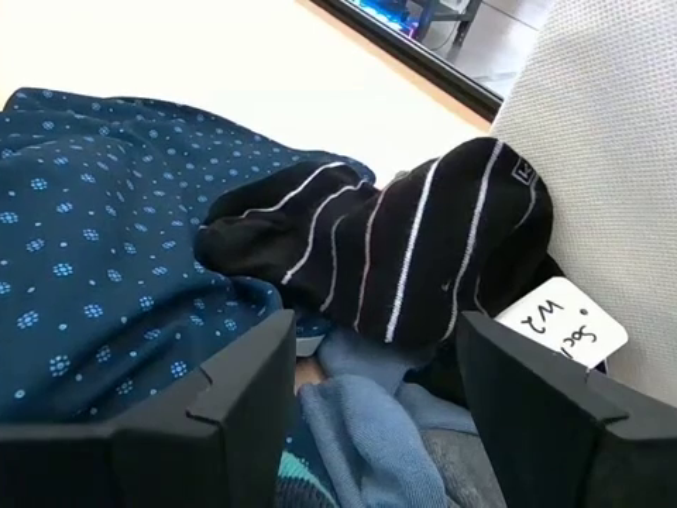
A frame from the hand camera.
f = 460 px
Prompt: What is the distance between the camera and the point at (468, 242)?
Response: About 6.5 in.

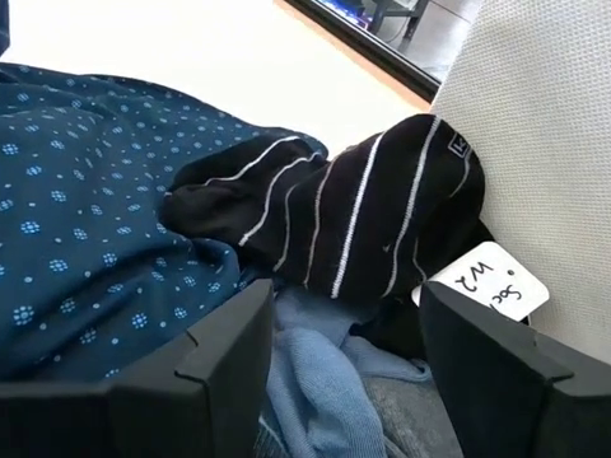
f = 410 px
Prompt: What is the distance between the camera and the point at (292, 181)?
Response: About 8.0 in.

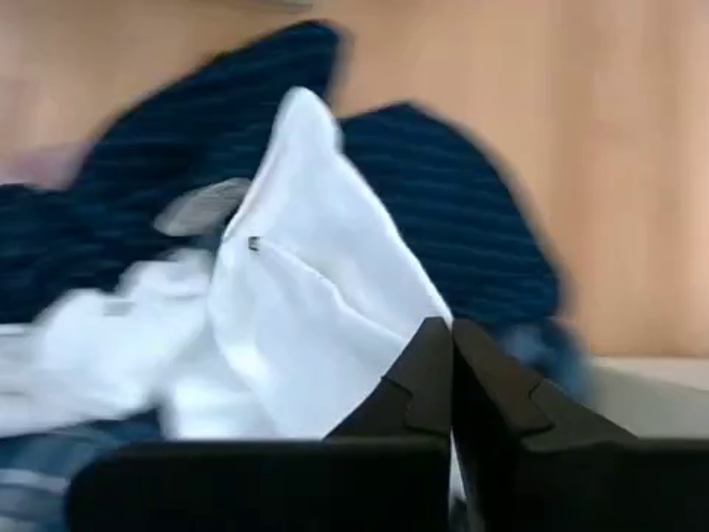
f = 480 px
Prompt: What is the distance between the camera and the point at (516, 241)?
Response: About 14.3 in.

